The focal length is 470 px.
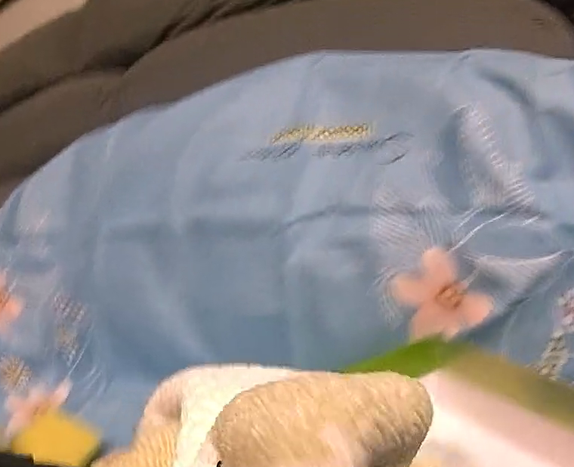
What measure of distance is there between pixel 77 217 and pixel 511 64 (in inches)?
21.01

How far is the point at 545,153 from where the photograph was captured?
1.168 feet

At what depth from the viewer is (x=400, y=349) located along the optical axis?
0.36 m

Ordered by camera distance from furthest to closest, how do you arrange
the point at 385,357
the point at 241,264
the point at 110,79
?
the point at 110,79
the point at 241,264
the point at 385,357

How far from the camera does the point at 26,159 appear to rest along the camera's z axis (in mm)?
796

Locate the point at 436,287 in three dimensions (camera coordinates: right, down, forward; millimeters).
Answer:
(126, 42, 377)

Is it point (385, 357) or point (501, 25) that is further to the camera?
point (501, 25)

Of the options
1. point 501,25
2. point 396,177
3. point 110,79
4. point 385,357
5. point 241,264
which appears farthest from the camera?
point 110,79

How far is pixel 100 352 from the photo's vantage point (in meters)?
0.55

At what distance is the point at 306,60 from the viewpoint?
0.53 metres

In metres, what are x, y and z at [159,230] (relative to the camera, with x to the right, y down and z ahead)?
(-0.141, -0.007, 0.508)

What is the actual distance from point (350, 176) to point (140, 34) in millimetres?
559

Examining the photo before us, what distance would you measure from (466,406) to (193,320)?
289 mm

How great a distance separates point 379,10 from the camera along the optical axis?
60.0cm

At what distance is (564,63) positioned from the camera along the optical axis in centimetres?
37.3

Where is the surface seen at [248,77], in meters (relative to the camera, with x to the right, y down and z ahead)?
(-0.044, -0.190, 0.539)

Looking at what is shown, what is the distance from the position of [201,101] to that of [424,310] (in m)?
0.35

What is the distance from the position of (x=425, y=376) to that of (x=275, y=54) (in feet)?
1.53

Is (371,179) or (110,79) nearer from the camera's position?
(371,179)

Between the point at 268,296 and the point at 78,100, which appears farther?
the point at 78,100

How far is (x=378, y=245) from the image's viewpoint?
1.324 ft

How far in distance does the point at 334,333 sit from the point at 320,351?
23mm

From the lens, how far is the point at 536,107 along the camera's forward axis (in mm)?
359
